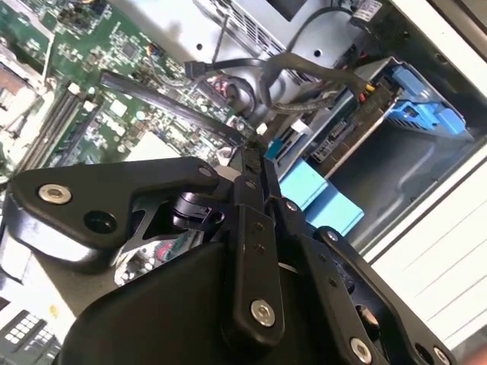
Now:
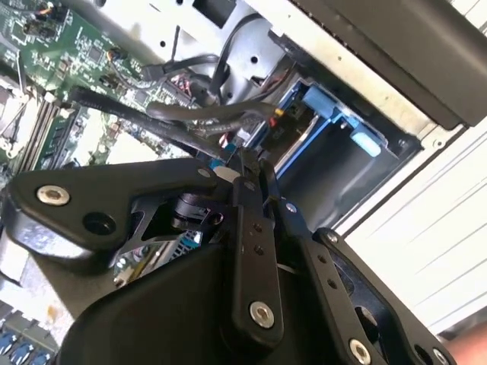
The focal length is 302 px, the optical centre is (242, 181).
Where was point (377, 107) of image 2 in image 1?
[474, 84]
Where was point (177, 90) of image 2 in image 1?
[213, 90]
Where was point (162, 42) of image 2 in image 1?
[199, 45]
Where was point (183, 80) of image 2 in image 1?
[220, 81]
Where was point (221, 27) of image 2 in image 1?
[289, 20]
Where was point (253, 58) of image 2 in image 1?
[316, 52]
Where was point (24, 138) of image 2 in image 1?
[32, 132]
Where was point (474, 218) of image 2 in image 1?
[482, 231]
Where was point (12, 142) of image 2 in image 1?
[15, 137]
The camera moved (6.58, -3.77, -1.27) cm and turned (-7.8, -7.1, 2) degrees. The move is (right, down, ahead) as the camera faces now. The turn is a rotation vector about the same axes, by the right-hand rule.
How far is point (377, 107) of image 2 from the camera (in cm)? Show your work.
Match in image 1: (474, 84)
Lens distortion: small
Without the rotation = (474, 84) rotated by (7.8, 7.1, -2) degrees = (553, 11)
Disparity in x = 553 − 377 = 176 px
Pixels from centre = 553 − 242 = 311 px
Depth = (focal length × move right − pixels from centre × move ahead) / disparity = (302 × 6.58 − 311 × (-1.27)) / 176 = (1987.16 − (-394.97)) / 176 = 2382.13 / 176 = 13.5 cm
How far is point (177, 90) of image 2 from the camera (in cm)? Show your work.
Match in image 1: (213, 90)
Lens distortion: small
Without the rotation = (213, 90) rotated by (7.8, 7.1, -2) degrees = (246, 44)
Disparity in x = 246 − 177 = 69 px
Pixels from centre = 246 − 242 = 4 px
Depth = (focal length × move right − pixels from centre × move ahead) / disparity = (302 × 6.58 − 4 × (-1.27)) / 69 = (1987.16 − (-5.08)) / 69 = 1992.24 / 69 = 28.9 cm
